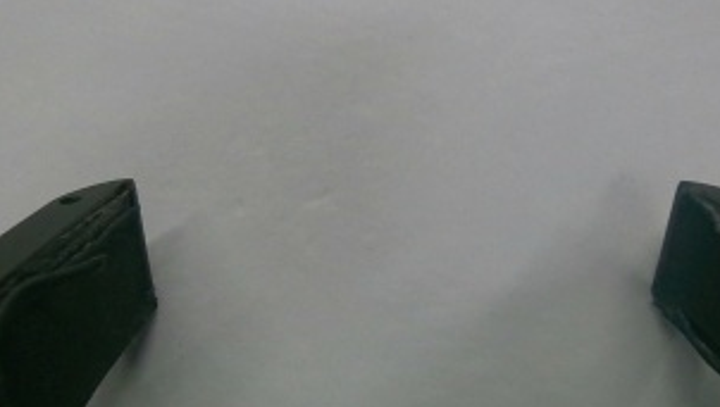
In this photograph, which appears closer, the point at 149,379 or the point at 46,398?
the point at 46,398

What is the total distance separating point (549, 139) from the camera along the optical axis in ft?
0.359

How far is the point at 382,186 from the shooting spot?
105mm

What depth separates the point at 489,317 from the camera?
0.312ft

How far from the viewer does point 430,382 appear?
0.091 meters

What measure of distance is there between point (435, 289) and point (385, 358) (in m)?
0.016

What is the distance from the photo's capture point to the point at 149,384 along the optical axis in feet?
0.299

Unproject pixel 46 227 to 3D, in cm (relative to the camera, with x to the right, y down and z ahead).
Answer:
(-4.1, 0.3, 6.9)

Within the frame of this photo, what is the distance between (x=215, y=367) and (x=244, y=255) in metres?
0.021

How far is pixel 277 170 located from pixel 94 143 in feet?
0.130

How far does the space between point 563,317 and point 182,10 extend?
10.8cm

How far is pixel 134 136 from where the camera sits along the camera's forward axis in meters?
0.110

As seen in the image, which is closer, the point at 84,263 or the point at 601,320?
the point at 84,263

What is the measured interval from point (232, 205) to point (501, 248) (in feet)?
0.177

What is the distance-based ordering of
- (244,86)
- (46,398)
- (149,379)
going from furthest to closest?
1. (244,86)
2. (149,379)
3. (46,398)

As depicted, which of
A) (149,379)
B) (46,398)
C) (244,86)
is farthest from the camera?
(244,86)

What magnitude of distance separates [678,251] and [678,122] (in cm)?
4.4

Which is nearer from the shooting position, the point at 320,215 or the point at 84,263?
the point at 84,263

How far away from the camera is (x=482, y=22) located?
122mm

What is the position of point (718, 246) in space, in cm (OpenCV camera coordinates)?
(5.2, 0.6, 7.3)

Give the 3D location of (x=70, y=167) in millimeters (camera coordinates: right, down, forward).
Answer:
(-60, -7, 107)

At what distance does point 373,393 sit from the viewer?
90 mm

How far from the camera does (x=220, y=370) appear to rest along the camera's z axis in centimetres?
9.2
